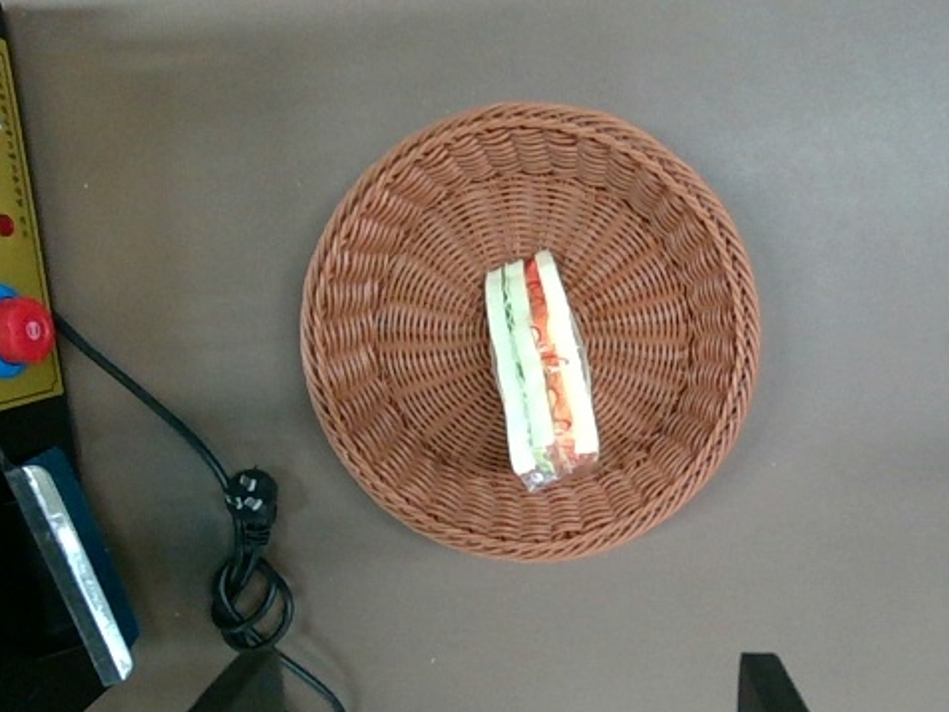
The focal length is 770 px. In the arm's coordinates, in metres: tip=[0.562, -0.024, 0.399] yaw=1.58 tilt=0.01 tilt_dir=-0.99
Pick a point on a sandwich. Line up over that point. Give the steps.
Sandwich: pixel (542, 372)
Spot straight below the gripper: (558, 423)
Offset right in the image ≈ -0.010 m
Offset up in the image ≈ 0.027 m
Image right, in the arm's axes = (cos(yaw), sin(yaw)) = (cos(1.58), sin(1.58)) = (-0.009, 1.000)
Image up, in the arm's axes = (-sin(yaw), cos(yaw)) = (-1.000, -0.009)
Move = offset right × image right + offset up × image up = -0.010 × (-0.009, 1.000) + 0.027 × (-1.000, -0.009) = (-0.027, -0.010) m
New position = tip + move = (0.562, -0.024) + (-0.027, -0.010) = (0.535, -0.034) m
Distance to move = √((-0.027)² + (-0.010)²) = 0.029 m
Lined up before the move (within 0.02 m)? 0.029 ≥ 0.02, so no
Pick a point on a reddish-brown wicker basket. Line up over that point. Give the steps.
Reddish-brown wicker basket: pixel (382, 386)
Spot straight below the gripper: (558, 423)
Offset right in the image ≈ -0.125 m
Offset up in the image ≈ 0.008 m
Image right, in the arm's axes = (cos(yaw), sin(yaw)) = (cos(1.58), sin(1.58)) = (-0.009, 1.000)
Image up, in the arm's axes = (-sin(yaw), cos(yaw)) = (-1.000, -0.009)
Move = offset right × image right + offset up × image up = -0.125 × (-0.009, 1.000) + 0.008 × (-1.000, -0.009) = (-0.007, -0.125) m
New position = tip + move = (0.562, -0.024) + (-0.007, -0.125) = (0.555, -0.149) m
Distance to move = √((-0.007)² + (-0.125)²) = 0.125 m
Lined up before the move (within 0.02 m)? 0.125 ≥ 0.02, so no
